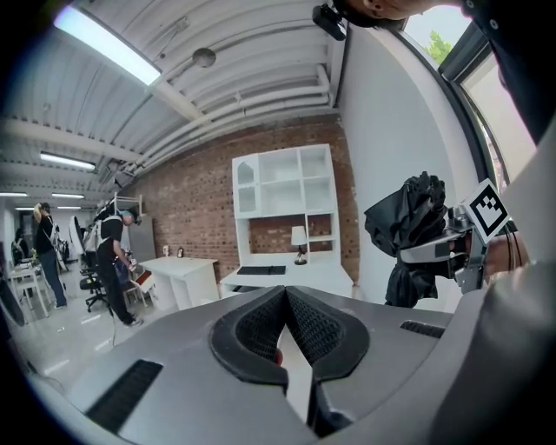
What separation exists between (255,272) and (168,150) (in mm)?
2362

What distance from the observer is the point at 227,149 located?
1.661m

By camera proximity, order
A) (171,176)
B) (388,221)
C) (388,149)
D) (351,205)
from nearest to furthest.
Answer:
(388,221), (388,149), (351,205), (171,176)

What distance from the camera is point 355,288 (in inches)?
54.68

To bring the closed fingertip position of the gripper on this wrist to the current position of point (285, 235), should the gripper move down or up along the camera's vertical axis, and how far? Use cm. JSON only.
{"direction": "down", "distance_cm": 10.7}

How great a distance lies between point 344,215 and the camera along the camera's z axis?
1.406 m

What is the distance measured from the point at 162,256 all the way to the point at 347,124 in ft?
12.052

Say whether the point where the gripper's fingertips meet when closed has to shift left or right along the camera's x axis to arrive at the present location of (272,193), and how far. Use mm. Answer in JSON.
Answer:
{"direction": "left", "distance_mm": 106}

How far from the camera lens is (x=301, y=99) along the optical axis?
45.44 inches

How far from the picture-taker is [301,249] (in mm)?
1327

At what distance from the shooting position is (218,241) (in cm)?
171.9

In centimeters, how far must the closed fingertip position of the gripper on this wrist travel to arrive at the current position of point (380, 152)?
115.3

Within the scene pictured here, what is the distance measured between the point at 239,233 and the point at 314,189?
3.044ft

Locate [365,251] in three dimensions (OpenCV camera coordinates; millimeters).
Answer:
(902, 323, 1249)

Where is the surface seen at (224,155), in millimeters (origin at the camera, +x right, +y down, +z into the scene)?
(-800, -944, 1669)

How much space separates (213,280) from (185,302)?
0.452 m

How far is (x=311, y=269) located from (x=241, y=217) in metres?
0.841

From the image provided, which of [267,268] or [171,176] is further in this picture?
[171,176]

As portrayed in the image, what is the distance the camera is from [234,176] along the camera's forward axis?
4.240ft

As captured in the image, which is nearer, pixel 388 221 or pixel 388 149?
pixel 388 221

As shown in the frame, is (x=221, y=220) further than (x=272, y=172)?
Yes

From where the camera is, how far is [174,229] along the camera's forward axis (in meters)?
1.900

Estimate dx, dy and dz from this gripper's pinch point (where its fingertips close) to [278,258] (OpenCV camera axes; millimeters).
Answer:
(-36, 370, 1354)

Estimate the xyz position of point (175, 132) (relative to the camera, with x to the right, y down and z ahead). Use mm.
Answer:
(-1467, -1246, 1334)

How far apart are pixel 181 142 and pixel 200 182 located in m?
0.732

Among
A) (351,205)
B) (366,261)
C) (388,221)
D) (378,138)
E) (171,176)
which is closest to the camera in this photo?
(388,221)

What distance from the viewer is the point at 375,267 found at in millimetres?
1027
